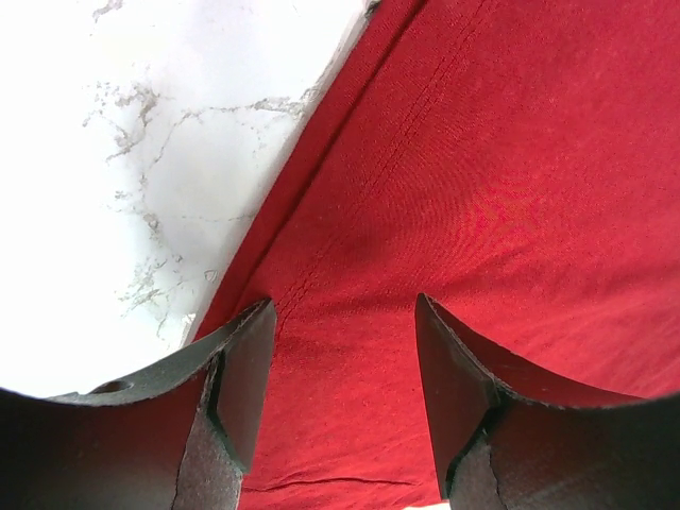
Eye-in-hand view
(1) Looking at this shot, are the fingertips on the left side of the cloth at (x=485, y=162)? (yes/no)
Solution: yes
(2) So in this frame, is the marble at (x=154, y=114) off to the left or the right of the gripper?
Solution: left
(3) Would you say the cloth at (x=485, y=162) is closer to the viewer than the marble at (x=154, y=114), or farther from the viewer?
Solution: farther
